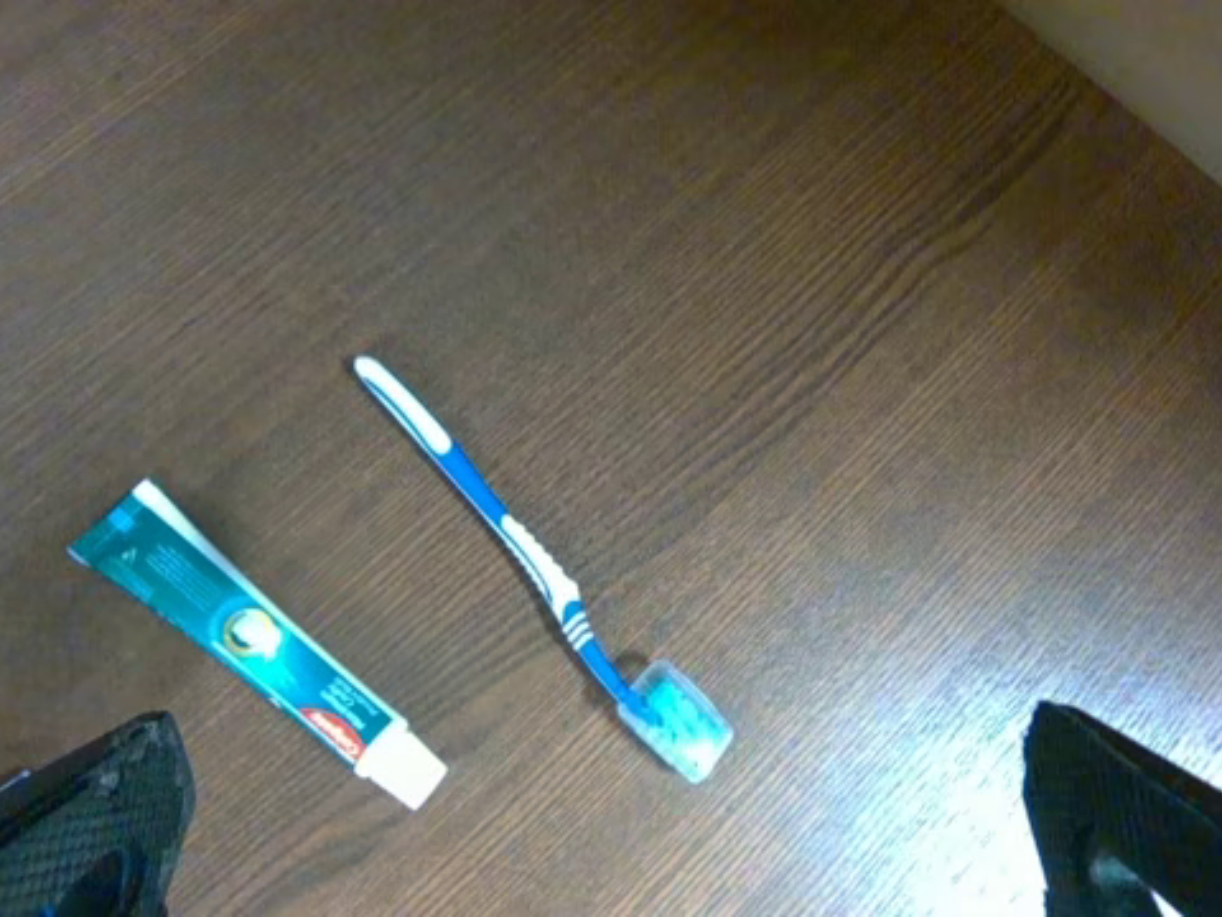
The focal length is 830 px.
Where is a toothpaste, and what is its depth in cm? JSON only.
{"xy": [146, 546], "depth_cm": 27.8}
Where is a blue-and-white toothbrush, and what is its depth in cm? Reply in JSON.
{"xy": [668, 711], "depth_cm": 27.3}
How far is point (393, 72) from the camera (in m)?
0.344
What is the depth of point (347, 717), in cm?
26.0
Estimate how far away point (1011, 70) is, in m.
0.363
